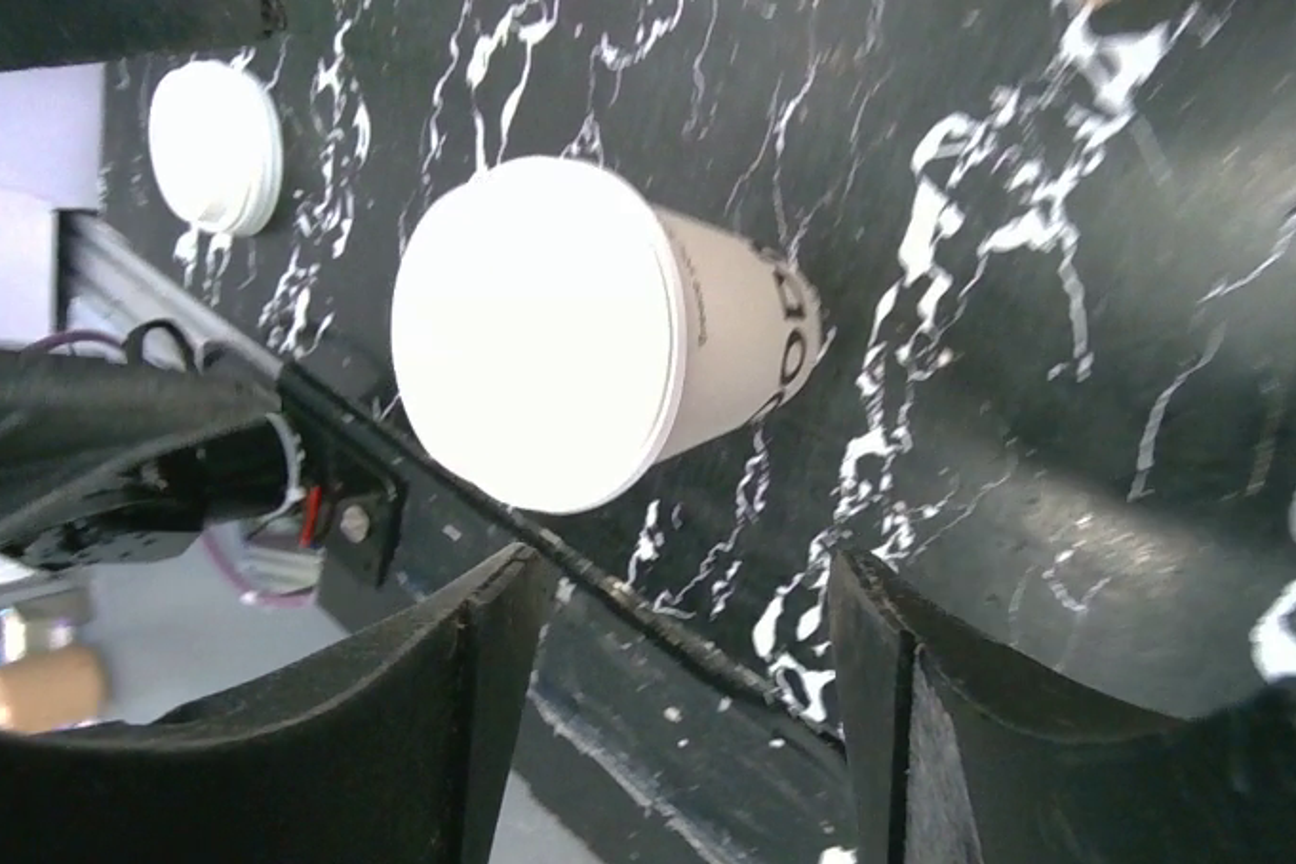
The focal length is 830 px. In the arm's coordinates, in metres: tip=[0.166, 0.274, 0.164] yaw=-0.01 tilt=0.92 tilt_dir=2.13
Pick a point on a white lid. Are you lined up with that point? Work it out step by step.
White lid: pixel (539, 318)
Where the gripper would land, going straight down: (959, 463)
Offset right in the image ≈ -0.063 m
Offset up in the image ≈ 0.045 m
Image right, in the arm's axes = (cos(yaw), sin(yaw)) = (cos(-0.01), sin(-0.01)) = (1.000, -0.010)
Image up, in the arm's axes = (-sin(yaw), cos(yaw)) = (0.010, 1.000)
Move = offset right * image right + offset up * image up = -0.063 * (1.000, -0.010) + 0.045 * (0.010, 1.000) = (-0.063, 0.046) m
Goal = tip + move = (0.166, 0.274) + (-0.063, 0.046) = (0.103, 0.320) m
Distance to move = sqrt((-0.063)^2 + 0.046^2) = 0.078 m
Lined up (within 0.02 m)? 0.078 >= 0.02, so no
